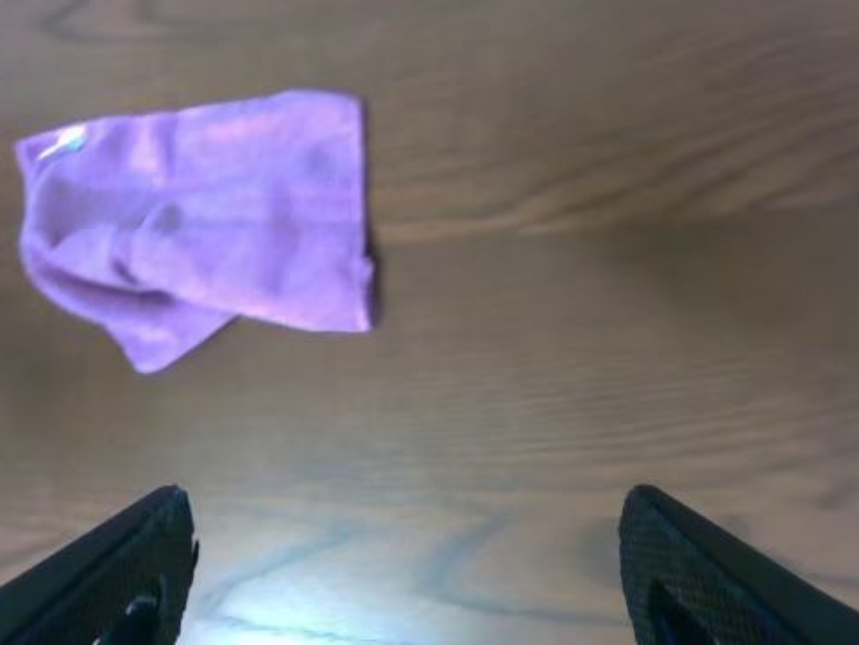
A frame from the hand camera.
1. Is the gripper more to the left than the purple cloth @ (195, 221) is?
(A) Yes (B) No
(B) No
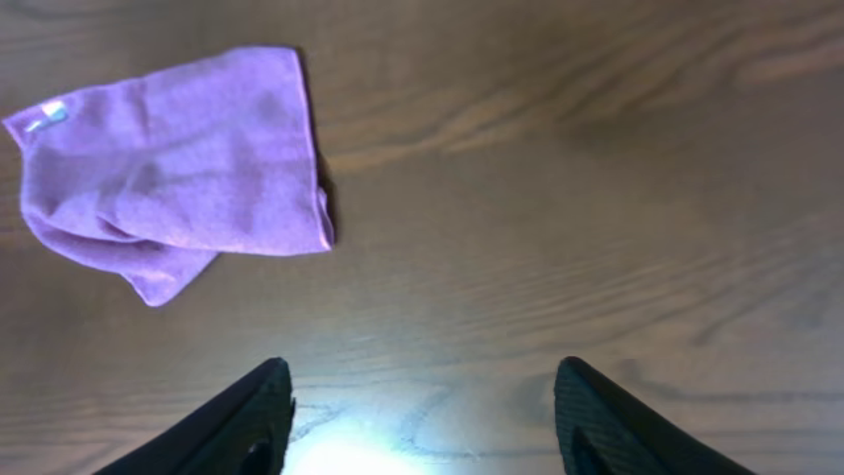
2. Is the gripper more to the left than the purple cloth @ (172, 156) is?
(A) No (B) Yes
(A) No
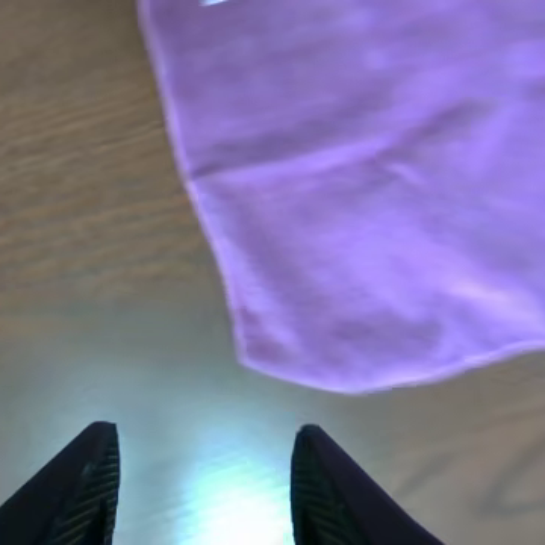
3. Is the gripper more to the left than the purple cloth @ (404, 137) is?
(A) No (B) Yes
(B) Yes
